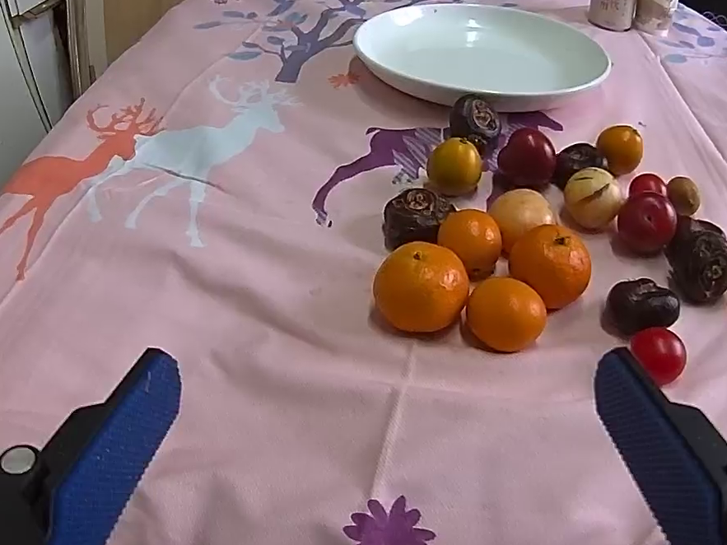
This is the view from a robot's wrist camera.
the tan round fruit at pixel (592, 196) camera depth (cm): 30.1
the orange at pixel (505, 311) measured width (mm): 40
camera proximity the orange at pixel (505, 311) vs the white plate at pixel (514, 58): orange
